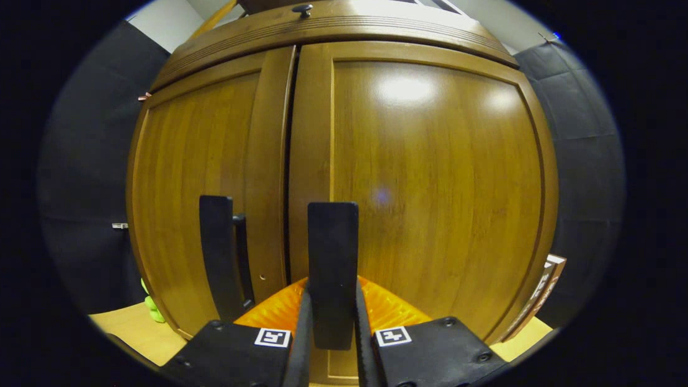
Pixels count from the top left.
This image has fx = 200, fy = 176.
the point at <324, 337> range from camera - 9.7 centimeters
depth of the point at <303, 85> - 14.8 centimeters
depth gap the point at <186, 139> vs the point at <413, 315> - 8.0 centimeters
